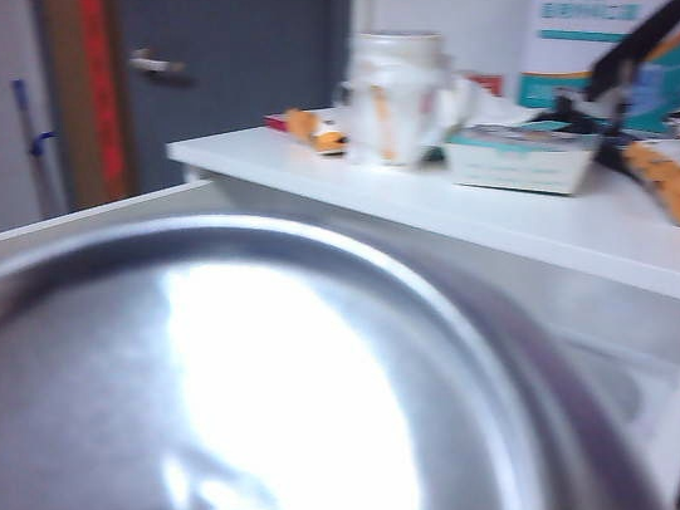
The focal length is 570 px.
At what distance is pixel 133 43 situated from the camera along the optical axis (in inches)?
58.44

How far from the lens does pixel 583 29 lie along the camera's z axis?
791 mm

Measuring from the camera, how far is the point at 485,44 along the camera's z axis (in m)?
1.036

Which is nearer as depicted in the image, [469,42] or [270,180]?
[270,180]

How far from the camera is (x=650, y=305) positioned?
49.5 centimetres

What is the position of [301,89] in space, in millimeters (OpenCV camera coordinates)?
(-87, -370, 1295)

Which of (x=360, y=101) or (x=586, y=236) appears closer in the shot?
(x=586, y=236)

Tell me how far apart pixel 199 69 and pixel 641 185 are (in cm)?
112.9

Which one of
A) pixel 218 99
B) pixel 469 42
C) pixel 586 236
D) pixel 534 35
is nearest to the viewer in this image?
pixel 586 236

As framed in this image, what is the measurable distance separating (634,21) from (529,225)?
47.6 cm

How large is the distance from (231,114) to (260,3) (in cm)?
26.4

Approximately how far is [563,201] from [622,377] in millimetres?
167

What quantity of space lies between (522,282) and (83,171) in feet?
5.220

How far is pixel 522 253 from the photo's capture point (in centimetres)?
43.4

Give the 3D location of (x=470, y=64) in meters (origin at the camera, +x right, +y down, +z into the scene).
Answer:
(0.242, -0.352, 1.064)

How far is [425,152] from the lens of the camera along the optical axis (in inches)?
22.52

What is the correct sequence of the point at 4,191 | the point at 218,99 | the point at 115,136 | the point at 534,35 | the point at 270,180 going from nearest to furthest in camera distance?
the point at 270,180
the point at 534,35
the point at 218,99
the point at 115,136
the point at 4,191

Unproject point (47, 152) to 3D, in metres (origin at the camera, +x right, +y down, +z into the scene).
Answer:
(-1.122, -0.392, 2.252)

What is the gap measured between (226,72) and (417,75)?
3.071 feet

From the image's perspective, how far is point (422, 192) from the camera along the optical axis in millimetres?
521

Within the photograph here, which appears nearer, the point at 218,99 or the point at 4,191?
the point at 218,99

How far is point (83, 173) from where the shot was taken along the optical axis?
70.78 inches

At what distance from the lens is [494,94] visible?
889mm
